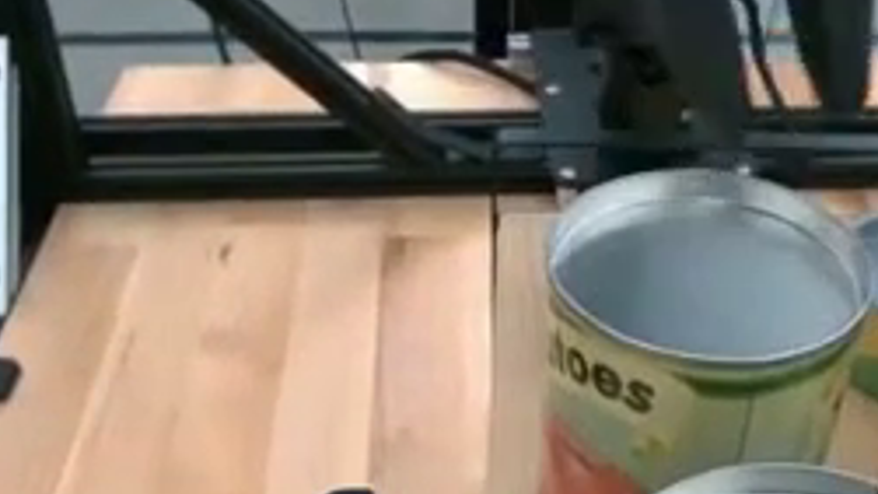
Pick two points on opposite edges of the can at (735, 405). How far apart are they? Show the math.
Physical size ≈ 6.0 cm
Edge pixels: (545, 394), (839, 411)
Size in the image = √((839 - 545)² + (411 - 394)²) = 294 px
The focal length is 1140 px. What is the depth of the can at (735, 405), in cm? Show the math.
Distance from the camera = focal length · physical size / size in the image = 1140 · 6.0 / 294 = 23.3 cm
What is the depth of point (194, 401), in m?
0.553
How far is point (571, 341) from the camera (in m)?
0.229
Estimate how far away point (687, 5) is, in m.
0.168
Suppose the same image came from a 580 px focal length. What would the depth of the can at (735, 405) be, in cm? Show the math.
Distance from the camera = focal length · physical size / size in the image = 580 · 6.0 / 294 = 11.8 cm
